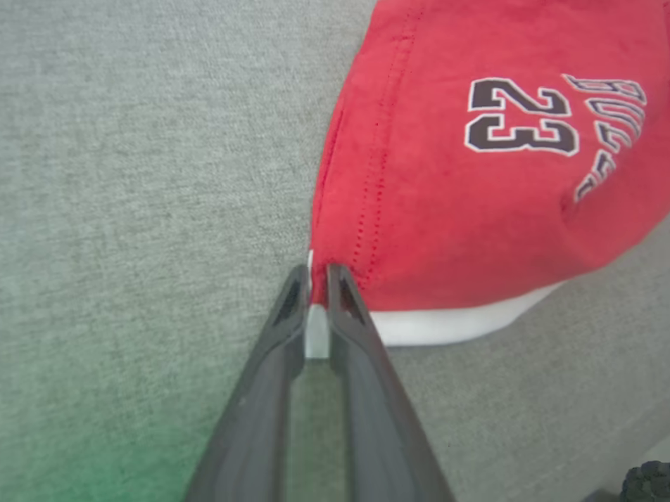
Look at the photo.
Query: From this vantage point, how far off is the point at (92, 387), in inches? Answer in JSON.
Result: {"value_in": 2.9}
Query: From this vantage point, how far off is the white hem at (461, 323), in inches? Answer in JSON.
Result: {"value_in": 4.4}
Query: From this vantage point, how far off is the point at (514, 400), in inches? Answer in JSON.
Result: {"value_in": 4.3}
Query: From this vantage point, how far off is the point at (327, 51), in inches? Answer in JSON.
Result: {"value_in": 5.6}
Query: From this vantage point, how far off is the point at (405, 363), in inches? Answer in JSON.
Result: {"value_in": 4.1}
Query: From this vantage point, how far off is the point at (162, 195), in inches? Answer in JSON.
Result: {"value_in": 3.8}
